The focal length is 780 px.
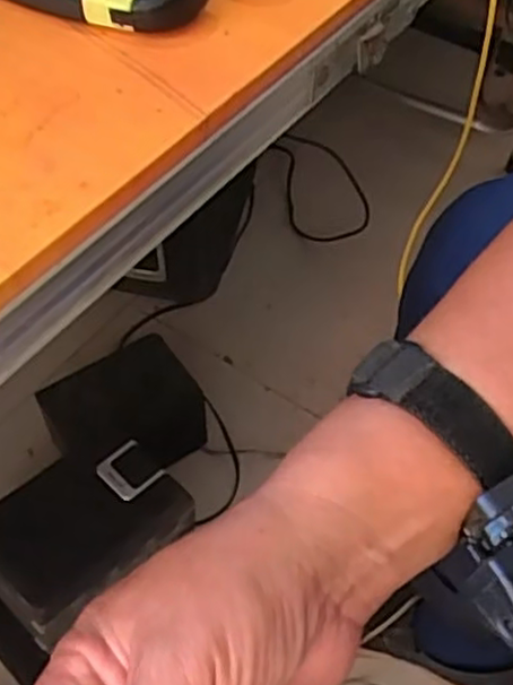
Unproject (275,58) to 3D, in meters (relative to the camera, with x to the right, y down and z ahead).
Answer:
(0.008, -0.122, 0.350)

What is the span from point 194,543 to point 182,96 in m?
0.19

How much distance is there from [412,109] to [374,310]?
269 mm

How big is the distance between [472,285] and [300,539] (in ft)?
0.38

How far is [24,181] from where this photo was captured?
11.65 inches

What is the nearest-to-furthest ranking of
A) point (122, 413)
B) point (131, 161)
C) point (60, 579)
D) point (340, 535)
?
point (340, 535) → point (131, 161) → point (60, 579) → point (122, 413)

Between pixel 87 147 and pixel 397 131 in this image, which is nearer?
pixel 87 147

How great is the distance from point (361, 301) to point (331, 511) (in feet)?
2.60

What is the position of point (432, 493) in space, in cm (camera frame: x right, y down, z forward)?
(5.9, 5.0, 25.9)

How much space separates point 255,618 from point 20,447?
654 millimetres

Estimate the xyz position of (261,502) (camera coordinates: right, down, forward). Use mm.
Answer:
(2, 53, 257)

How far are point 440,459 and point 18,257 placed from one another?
0.16 metres

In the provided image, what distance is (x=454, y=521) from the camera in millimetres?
267

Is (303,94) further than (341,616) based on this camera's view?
Yes

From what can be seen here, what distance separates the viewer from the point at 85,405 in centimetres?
74.3

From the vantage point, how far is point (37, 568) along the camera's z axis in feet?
1.75

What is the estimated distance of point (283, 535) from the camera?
0.25 meters

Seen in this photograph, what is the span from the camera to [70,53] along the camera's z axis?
35.1cm

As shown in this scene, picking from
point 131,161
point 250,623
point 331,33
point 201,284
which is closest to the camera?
point 250,623

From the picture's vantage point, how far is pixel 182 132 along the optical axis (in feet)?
1.04

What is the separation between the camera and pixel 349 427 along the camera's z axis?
0.865 ft

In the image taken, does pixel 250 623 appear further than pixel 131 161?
No

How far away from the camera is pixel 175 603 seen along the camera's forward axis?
0.753 feet
